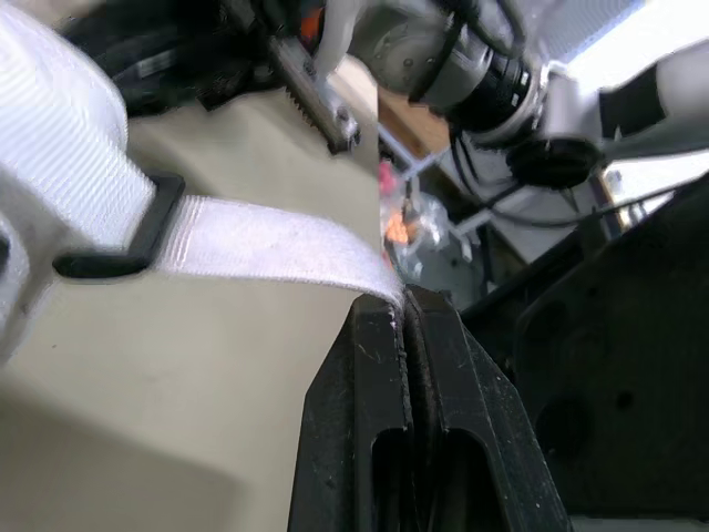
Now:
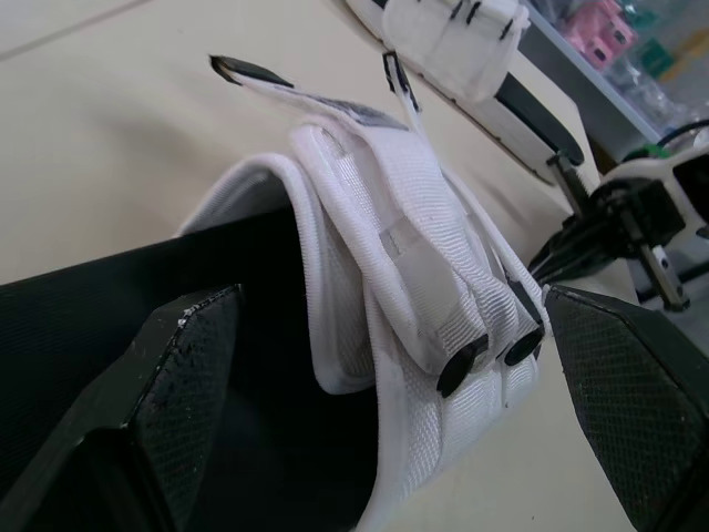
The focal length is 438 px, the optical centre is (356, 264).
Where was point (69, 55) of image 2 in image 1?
out of view
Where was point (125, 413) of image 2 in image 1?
on the gripper
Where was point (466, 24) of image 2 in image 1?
out of view
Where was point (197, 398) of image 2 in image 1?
on the gripper
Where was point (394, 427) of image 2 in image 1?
out of view
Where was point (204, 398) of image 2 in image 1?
on the gripper
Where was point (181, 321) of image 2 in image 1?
on the gripper
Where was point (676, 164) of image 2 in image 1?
out of view
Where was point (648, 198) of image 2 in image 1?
out of view
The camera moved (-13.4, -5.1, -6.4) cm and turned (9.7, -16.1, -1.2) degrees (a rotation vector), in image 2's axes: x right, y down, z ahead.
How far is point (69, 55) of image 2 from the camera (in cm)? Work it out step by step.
Same point in image 1: out of view, so can't triangulate
Depth by eye ≈ 16.2 cm
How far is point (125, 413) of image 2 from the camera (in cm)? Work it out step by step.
Same point in image 1: it moves with the camera, so can't triangulate
Depth by eye ≈ 5.7 cm
